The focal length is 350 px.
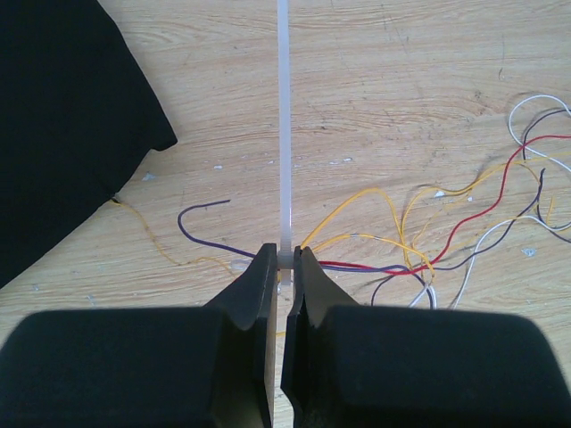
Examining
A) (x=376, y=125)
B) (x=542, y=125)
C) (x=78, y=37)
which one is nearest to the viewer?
(x=78, y=37)

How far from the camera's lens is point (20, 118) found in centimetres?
28.3

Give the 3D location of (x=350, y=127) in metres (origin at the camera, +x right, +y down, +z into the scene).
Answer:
(0.068, -0.092, 0.368)

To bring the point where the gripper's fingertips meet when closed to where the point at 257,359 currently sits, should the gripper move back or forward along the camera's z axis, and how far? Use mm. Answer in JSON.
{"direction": "back", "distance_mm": 97}

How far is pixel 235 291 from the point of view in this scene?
0.304 feet

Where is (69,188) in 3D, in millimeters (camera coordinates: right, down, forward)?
(-189, -23, 301)

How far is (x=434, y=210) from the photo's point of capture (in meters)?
0.366

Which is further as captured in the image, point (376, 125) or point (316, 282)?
point (376, 125)

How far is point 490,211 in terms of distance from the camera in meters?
0.374

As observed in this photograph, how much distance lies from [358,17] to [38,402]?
0.446 metres

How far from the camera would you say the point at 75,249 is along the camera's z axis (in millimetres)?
314

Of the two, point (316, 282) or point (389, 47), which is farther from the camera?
point (389, 47)

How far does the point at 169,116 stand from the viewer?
345mm

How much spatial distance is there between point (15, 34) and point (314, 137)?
0.272 meters

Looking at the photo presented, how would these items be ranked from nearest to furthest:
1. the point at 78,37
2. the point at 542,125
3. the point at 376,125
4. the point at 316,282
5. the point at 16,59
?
the point at 316,282
the point at 16,59
the point at 78,37
the point at 376,125
the point at 542,125

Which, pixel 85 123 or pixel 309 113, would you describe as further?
pixel 309 113

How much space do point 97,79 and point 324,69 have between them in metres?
0.223

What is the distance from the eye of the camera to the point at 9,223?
28.1cm

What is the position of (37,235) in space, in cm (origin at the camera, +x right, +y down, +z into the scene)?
(-21.3, 1.8, 29.5)

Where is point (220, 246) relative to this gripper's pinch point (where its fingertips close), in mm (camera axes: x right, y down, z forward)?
(-55, 12, 182)

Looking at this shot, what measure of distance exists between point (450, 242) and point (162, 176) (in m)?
0.298

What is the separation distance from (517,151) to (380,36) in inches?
7.93

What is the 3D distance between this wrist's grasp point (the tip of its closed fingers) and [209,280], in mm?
192

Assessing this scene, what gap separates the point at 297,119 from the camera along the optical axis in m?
0.362

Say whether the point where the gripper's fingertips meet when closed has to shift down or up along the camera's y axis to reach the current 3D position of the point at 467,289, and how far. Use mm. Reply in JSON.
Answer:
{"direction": "down", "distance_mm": 59}

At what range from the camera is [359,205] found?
35.6cm

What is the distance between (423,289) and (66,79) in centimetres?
38.4
